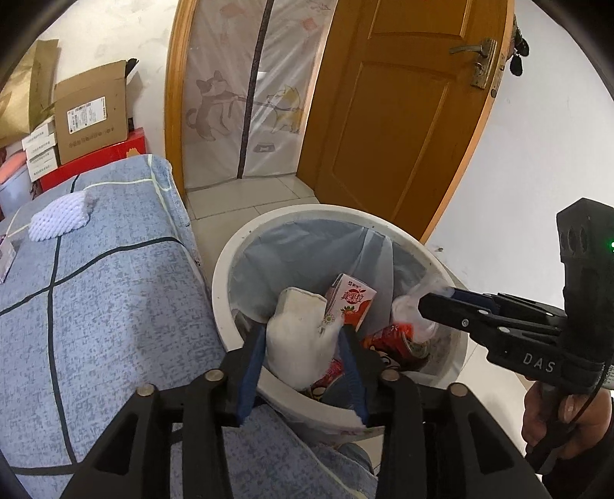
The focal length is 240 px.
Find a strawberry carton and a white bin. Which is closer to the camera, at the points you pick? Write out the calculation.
Strawberry carton: at (348, 297), depth ≈ 28.0 cm
White bin: at (318, 422), depth ≈ 11.7 cm
Compare the depths: 11.7 < 28.0
Answer: white bin
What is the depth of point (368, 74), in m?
0.718
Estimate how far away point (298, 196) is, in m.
1.342
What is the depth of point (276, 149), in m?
1.319
